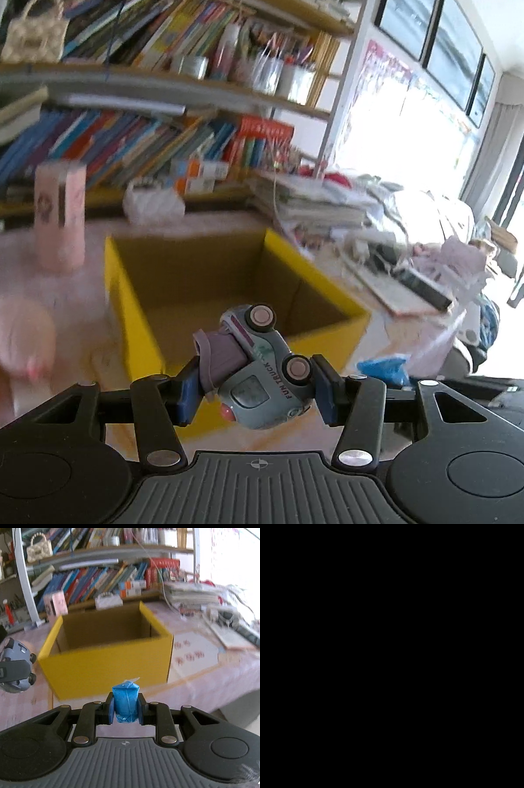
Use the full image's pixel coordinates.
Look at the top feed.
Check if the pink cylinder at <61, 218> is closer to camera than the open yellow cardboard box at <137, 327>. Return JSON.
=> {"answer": false}
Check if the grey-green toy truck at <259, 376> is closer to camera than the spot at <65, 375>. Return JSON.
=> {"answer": true}
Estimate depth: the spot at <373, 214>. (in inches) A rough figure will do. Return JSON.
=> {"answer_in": 35}
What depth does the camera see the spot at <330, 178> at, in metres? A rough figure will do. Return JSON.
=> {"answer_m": 1.08}
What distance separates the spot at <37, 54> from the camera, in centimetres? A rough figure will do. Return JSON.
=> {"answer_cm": 39}
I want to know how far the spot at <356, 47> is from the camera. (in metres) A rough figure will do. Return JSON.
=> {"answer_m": 0.82}
